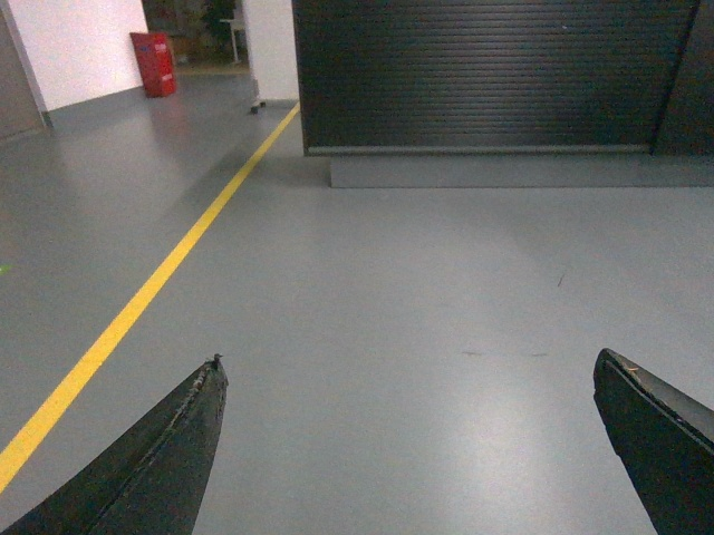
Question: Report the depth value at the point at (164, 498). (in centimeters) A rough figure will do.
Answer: Around 8cm.

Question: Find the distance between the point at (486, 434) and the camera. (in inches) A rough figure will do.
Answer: About 31in.

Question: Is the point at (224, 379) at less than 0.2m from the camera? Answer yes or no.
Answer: Yes

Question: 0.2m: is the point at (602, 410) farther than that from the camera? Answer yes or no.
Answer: No

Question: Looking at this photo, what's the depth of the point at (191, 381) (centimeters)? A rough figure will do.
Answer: About 9cm from the camera.

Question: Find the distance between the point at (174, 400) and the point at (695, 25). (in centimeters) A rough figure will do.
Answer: That's roughly 201cm.

